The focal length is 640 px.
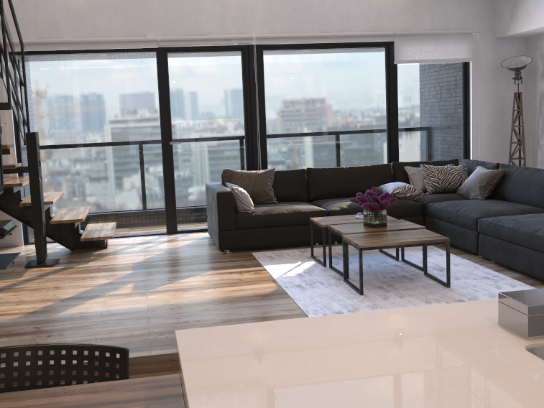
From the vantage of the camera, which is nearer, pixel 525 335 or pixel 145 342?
pixel 525 335

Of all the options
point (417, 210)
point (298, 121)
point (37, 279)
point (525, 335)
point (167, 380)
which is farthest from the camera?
point (298, 121)

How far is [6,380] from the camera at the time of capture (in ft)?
6.33

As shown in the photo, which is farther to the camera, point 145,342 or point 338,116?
point 338,116

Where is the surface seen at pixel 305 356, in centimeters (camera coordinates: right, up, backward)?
(7, -34, -142)

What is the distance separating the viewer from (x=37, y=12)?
6456 mm

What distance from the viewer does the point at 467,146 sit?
7688 mm

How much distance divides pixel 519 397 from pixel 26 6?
6.48 metres

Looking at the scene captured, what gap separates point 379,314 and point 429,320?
0.13 meters

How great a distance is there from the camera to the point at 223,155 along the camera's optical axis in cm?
713

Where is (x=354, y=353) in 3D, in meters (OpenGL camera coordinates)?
(0.18, -0.33, -1.43)

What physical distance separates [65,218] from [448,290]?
3608 mm

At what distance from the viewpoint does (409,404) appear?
117 centimetres

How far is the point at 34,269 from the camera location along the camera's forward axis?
558 centimetres

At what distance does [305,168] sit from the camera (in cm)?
734

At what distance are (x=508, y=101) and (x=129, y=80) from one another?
4.44 meters

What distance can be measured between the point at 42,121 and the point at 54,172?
0.56 meters

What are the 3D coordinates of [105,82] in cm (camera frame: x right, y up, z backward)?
(-179, 131, -675)

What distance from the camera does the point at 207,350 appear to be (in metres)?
1.47

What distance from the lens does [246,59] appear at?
702 cm

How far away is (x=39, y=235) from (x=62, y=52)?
2.10m

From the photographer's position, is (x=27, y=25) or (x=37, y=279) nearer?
(x=37, y=279)

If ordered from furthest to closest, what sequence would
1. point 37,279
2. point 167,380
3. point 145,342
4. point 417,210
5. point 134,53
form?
point 134,53
point 417,210
point 37,279
point 145,342
point 167,380
